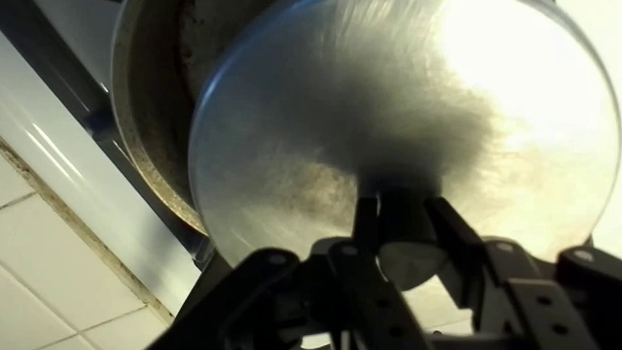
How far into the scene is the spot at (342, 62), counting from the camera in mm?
about 143 mm
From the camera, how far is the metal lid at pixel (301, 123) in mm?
about 155 mm
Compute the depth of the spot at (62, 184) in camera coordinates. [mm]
about 293 mm
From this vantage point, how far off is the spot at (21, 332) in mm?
about 353 mm
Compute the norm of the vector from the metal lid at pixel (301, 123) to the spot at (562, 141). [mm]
about 85 mm
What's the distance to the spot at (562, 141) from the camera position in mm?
about 154 mm
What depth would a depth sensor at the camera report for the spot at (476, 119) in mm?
about 150 mm
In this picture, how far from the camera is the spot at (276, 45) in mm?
about 142 mm
